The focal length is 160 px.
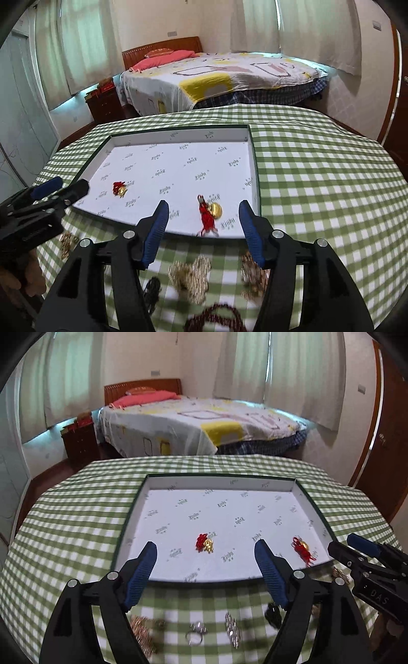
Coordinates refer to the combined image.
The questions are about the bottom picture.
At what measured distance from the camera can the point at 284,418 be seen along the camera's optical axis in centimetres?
117.8

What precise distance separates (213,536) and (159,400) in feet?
6.75

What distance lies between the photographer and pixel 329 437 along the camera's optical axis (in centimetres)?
114.6

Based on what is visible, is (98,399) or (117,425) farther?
(98,399)

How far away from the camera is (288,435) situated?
102.2cm

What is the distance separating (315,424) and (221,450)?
139.6 cm

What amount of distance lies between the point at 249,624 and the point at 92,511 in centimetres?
32.6

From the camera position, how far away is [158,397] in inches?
64.48

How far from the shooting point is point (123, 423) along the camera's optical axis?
932mm

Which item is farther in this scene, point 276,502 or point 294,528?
point 276,502

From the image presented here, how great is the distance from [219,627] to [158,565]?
0.11 metres

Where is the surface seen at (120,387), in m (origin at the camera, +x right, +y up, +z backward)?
(-1.231, 1.661, -1.540)

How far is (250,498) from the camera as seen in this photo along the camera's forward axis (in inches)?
11.93

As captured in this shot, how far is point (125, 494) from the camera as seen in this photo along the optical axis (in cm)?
29.8

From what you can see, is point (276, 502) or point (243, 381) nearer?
point (276, 502)

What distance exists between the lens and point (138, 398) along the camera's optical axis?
149.4cm

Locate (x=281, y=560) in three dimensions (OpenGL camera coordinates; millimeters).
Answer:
(47, -36, -85)
